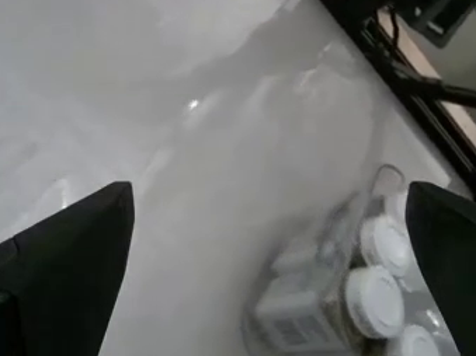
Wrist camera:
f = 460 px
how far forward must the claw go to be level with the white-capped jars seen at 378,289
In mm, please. 146 mm
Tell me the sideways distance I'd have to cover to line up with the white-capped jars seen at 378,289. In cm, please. 8.4 cm right
